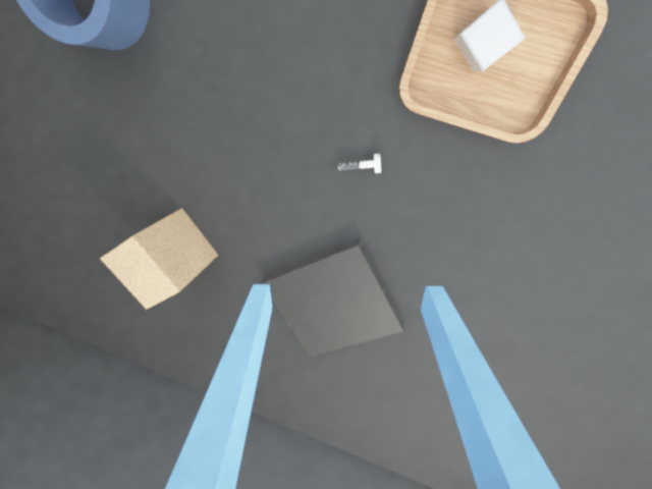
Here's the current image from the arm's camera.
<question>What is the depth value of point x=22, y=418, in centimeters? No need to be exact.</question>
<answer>47</answer>
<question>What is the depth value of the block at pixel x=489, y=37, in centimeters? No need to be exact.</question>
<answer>24</answer>
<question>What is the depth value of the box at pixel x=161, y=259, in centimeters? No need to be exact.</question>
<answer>34</answer>
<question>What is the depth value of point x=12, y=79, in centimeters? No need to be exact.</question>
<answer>37</answer>
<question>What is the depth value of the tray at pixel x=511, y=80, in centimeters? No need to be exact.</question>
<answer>28</answer>
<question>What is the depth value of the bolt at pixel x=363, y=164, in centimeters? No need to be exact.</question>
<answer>32</answer>
